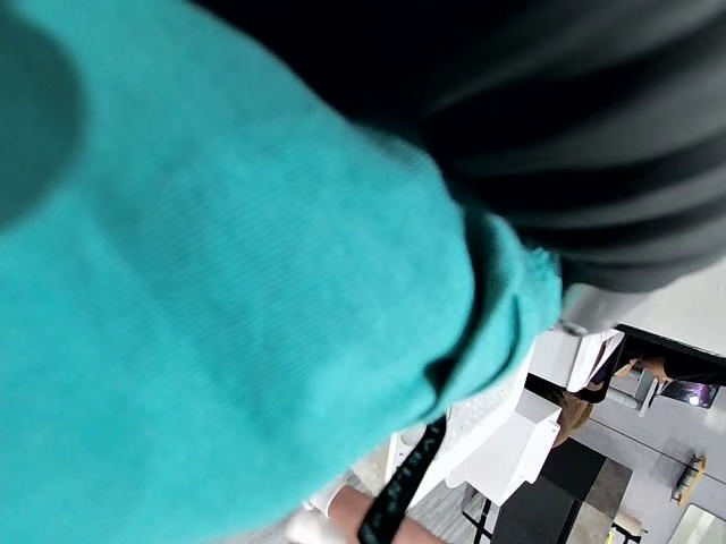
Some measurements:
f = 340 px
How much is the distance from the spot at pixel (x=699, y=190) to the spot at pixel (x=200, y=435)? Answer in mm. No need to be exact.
roughly 99 millimetres
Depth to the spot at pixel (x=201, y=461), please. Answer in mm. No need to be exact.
roughly 56 millimetres
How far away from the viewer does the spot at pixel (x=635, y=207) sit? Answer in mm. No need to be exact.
roughly 68 millimetres
